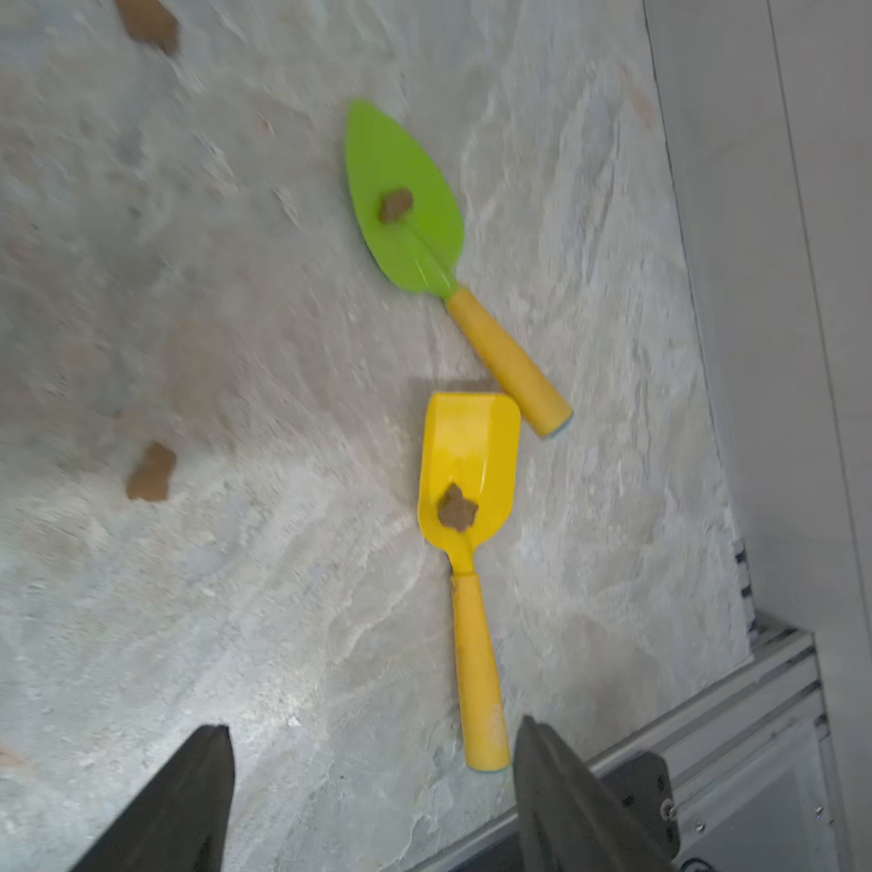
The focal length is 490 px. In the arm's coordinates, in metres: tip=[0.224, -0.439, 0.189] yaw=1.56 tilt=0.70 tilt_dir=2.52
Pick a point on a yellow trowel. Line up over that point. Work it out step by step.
Yellow trowel: pixel (466, 587)
Spot straight below the gripper: (232, 598)
Error right in the image ~ 0.130 m
Error up in the image ~ -0.001 m
Image right, in the arm's axes = (cos(yaw), sin(yaw)) = (cos(1.56), sin(1.56)) = (0.011, 1.000)
Image up, in the arm's axes = (-sin(yaw), cos(yaw)) = (-1.000, 0.011)
Move = error right * image right + error up * image up = 0.130 * (0.011, 1.000) + (-0.001) * (-1.000, 0.011) = (0.002, 0.130) m
New position = tip + move = (0.224, -0.439) + (0.002, 0.130) = (0.226, -0.309) m
Length of the move = sqrt(0.002**2 + 0.130**2) = 0.130 m
Lined up before the move (within 0.02 m)? 0.130 >= 0.02, so no
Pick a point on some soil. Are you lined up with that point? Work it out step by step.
Soil: pixel (457, 509)
Spot straight below the gripper: (232, 598)
Error right in the image ~ 0.122 m
Error up in the image ~ 0.041 m
Image right, in the arm's axes = (cos(yaw), sin(yaw)) = (cos(1.56), sin(1.56)) = (0.011, 1.000)
Image up, in the arm's axes = (-sin(yaw), cos(yaw)) = (-1.000, 0.011)
Move = error right * image right + error up * image up = 0.122 * (0.011, 1.000) + 0.041 * (-1.000, 0.011) = (-0.040, 0.122) m
New position = tip + move = (0.224, -0.439) + (-0.040, 0.122) = (0.184, -0.317) m
Length of the move = sqrt((-0.040)**2 + 0.122**2) = 0.128 m
Lined up (within 0.02 m)? 0.128 >= 0.02, so no
